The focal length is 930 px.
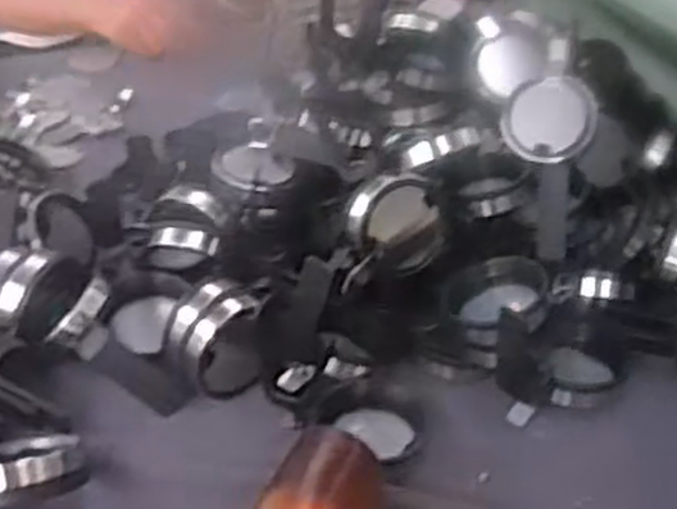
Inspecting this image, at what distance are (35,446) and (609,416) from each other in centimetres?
35.0

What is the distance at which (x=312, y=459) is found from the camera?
0.522 m

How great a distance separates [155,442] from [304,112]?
266mm

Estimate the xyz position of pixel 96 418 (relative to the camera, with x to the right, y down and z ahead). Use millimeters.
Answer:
(-159, 108, 652)

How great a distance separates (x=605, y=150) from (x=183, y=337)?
0.358 m

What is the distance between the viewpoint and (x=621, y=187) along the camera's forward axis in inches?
26.80

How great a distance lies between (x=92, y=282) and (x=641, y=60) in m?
0.601

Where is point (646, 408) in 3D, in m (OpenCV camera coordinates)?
(0.202, 0.101, 0.601)

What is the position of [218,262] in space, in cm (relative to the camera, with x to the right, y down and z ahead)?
(-8.5, 0.5, 67.9)

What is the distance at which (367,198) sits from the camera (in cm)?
61.0

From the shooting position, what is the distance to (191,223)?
683mm

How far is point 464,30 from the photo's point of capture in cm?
75.2

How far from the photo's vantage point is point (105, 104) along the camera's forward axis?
998mm

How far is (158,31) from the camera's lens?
106.7cm

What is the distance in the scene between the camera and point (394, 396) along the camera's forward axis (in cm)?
59.1

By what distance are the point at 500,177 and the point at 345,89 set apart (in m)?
0.146

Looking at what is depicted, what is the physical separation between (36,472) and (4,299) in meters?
0.147

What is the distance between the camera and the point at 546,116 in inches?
26.38
